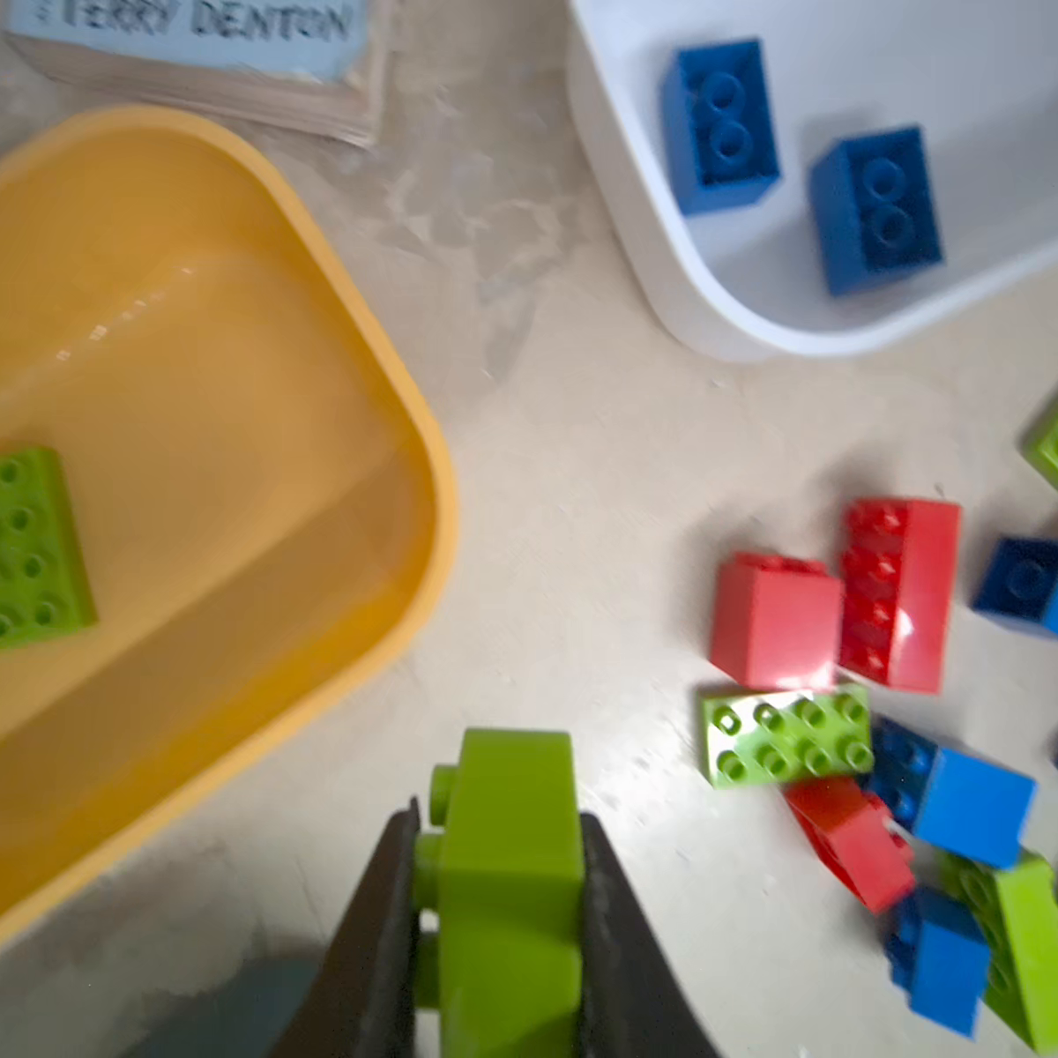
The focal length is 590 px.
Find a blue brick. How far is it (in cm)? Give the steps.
Pixel: (715, 100)
Edge pixels: (665, 135), (771, 118)
Span in pixels = √((771 - 665)² + (135 - 118)²) = 107 px
Real span ≈ 3.8 cm
Distance = focal length · real span / span in pixels = 590 · 3.8 / 107 = 21.0 cm
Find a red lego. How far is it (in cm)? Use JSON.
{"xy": [903, 534], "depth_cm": 21.3}
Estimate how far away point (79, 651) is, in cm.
22.3
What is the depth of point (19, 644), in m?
0.215
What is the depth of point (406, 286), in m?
0.230
